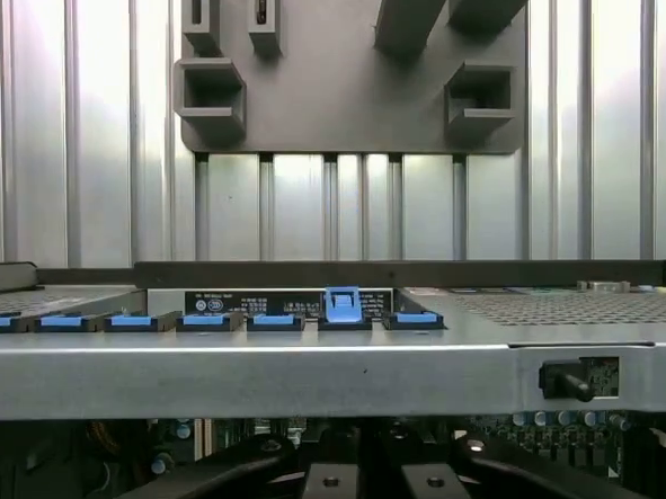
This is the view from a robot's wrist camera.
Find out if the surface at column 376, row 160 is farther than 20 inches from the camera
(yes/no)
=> no
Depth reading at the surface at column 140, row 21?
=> about 10.7 inches
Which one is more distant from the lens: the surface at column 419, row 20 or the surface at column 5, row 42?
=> the surface at column 5, row 42
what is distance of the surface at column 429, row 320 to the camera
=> about 4.9 inches
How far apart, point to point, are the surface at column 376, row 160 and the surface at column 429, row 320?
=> about 6.5 inches
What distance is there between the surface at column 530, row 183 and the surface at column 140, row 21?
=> about 10.3 inches
